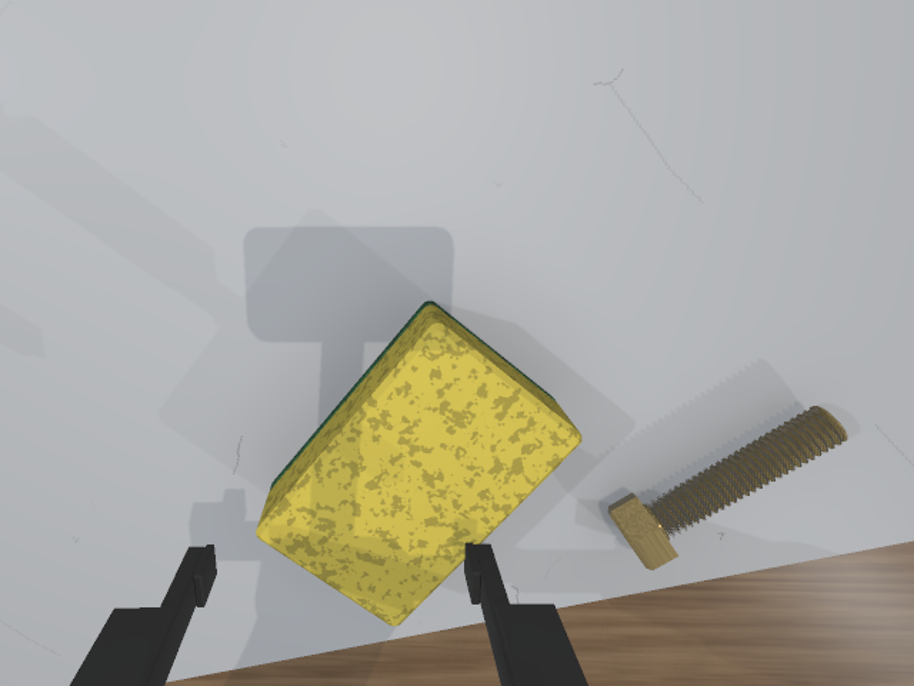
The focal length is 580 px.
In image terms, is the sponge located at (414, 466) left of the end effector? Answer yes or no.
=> no
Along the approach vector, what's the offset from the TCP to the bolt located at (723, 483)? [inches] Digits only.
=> 1.4
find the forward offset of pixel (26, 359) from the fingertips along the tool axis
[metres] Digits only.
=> 0.057
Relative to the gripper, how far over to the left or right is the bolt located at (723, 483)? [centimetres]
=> right 14.0
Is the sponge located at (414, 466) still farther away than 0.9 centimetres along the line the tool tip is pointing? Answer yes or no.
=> yes
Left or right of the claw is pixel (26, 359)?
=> left
